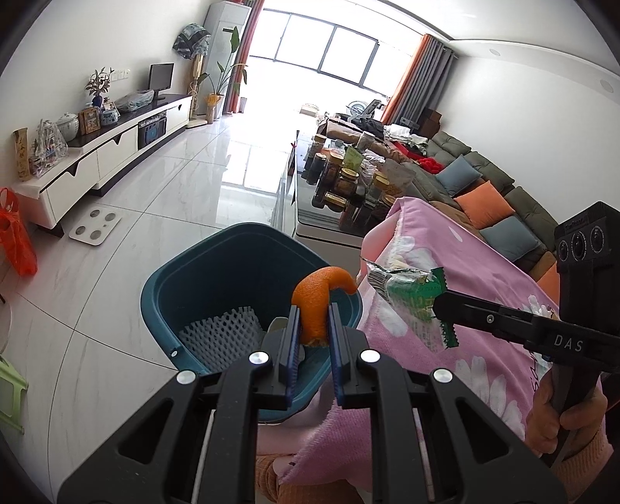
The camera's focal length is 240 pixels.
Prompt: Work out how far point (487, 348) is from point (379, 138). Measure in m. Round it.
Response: 2.81 metres.

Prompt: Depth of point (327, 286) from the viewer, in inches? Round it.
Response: 5 inches.

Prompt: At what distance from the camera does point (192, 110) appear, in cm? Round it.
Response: 228 centimetres.

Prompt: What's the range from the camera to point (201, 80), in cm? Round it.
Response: 209 centimetres.

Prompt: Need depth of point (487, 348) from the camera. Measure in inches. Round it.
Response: 8 inches.

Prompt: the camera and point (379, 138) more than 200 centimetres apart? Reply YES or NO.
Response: YES.

